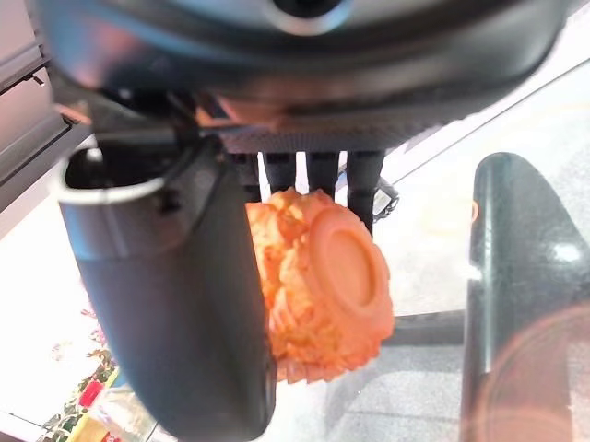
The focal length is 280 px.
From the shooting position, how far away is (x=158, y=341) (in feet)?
0.17

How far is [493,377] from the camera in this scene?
14.4cm

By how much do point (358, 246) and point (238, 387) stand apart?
6.8 cm

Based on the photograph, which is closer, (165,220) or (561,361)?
(165,220)

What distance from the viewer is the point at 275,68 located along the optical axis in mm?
42

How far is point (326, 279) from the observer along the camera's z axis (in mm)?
93

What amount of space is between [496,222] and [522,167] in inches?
1.94

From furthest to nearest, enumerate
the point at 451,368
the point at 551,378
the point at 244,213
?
the point at 451,368 > the point at 551,378 > the point at 244,213

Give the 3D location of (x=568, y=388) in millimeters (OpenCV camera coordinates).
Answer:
(116, 67, 113)

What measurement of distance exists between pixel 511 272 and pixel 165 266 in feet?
0.65

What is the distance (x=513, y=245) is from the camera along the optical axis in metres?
0.18

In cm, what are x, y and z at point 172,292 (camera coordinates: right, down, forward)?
(-2.1, 1.1, 4.7)

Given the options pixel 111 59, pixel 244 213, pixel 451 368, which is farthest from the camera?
pixel 451 368

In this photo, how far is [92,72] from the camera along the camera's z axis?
4.3cm

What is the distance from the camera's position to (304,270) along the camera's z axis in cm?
8.9

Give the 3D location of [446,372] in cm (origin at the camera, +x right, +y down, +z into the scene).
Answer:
(9.6, 8.9, 17.2)

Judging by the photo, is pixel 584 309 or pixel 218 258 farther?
pixel 584 309

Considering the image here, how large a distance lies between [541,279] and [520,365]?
0.159ft

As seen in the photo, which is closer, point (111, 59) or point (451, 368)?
point (111, 59)

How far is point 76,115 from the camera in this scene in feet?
0.15

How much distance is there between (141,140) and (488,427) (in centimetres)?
18.5

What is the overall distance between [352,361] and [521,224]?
0.528ft

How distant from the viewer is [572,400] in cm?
11.0
